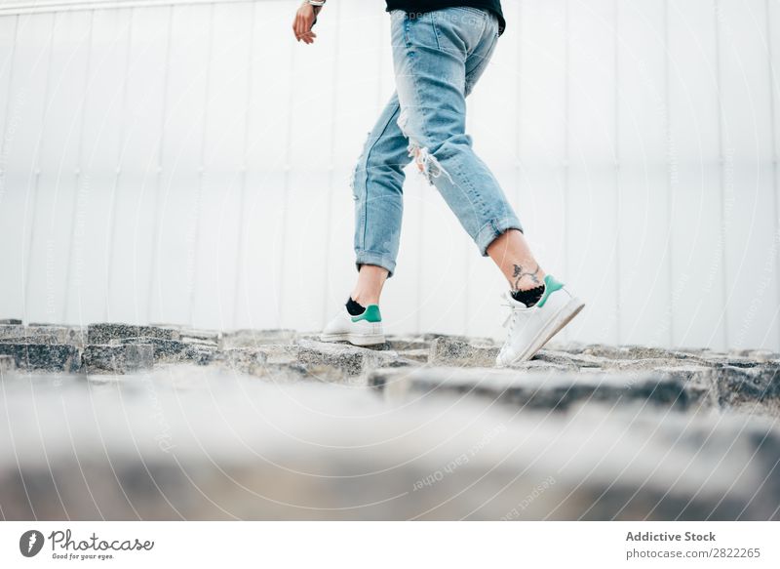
Checking the blue jeans @ <430, 134> against point <143, 109>, the one with less depth is the blue jeans @ <430, 134>.
The real-world distance between point <181, 473> and the blue jeans @ <430, 134> is approximately 3.9 feet.
From the lens, the sneaker sole @ <550, 329> is about 7.5 feet away.
